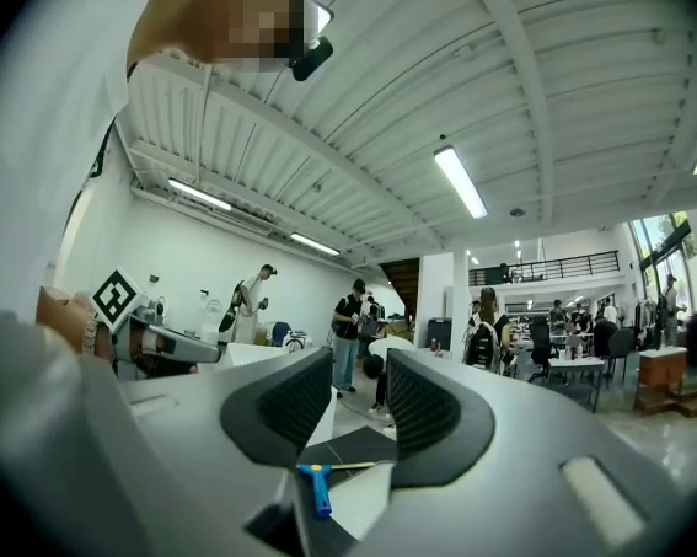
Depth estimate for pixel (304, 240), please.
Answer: 12.4 ft.
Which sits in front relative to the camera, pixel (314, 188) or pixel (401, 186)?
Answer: Pixel (401, 186).
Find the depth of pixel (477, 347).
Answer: 5.3 ft.
